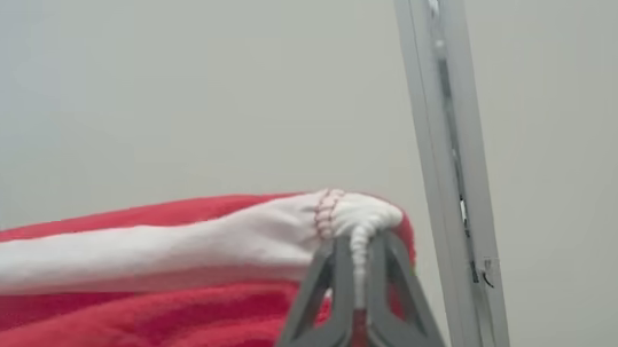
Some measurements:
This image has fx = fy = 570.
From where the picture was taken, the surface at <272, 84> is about 75.6 cm away.
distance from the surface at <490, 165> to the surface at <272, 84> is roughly 30.3 cm
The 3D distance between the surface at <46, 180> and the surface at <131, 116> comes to 27.5 cm.
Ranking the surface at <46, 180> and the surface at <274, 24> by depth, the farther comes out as the surface at <46, 180>.
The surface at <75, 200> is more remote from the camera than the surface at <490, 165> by 41.3 cm.
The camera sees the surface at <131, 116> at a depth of 91.4 cm.
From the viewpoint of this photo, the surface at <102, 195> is 98.9 cm away.
